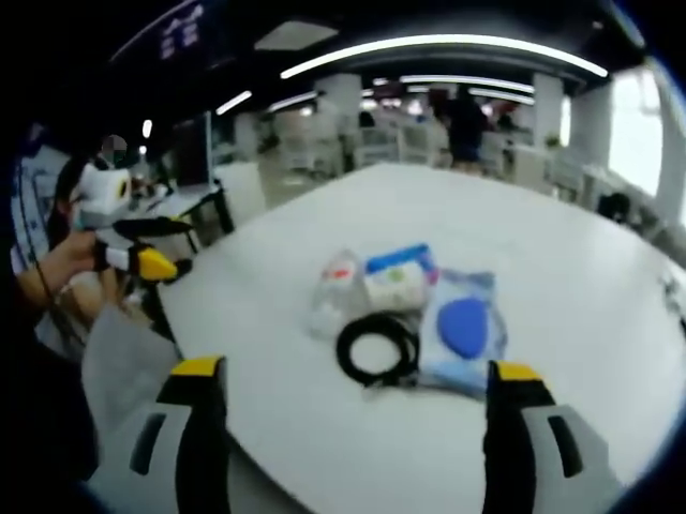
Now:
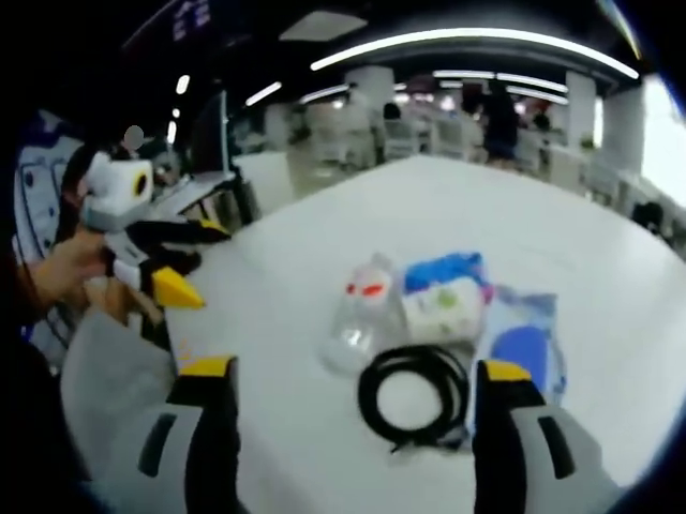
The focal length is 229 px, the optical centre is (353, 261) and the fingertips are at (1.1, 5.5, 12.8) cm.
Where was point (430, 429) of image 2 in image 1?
[393, 372]
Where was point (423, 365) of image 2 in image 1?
[384, 328]
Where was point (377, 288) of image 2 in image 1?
[344, 273]
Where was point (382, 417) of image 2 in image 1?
[355, 366]
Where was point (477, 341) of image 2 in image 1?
[424, 308]
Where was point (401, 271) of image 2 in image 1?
[363, 261]
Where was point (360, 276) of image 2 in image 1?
[333, 265]
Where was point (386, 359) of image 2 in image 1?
[356, 325]
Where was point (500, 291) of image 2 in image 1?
[445, 272]
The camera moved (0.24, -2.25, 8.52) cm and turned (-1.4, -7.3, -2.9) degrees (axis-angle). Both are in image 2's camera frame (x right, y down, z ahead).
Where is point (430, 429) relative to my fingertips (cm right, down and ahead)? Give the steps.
Same point in image 1: (393, 372)
Lens distortion: too large to triangulate
Depth ≈ 15.3 cm
Right of the camera ≈ 6.9 cm
Down from the camera ≈ 15.0 cm
From the fingertips = (right, down, depth) - fingertips = (6.9, 15.0, 15.3) - (1.1, 5.5, 12.8) = (5.8, 9.5, 2.5) cm
Between the fingers? no
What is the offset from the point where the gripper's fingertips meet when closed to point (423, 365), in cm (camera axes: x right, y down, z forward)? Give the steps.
Same point in image 1: (384, 328)
Lens distortion: too large to triangulate
Depth ≈ 21.4 cm
Right of the camera ≈ 7.4 cm
Down from the camera ≈ 11.0 cm
From the fingertips = (right, down, depth) - fingertips = (7.4, 11.0, 21.4) - (1.1, 5.5, 12.8) = (6.3, 5.5, 8.6) cm
Between the fingers? no
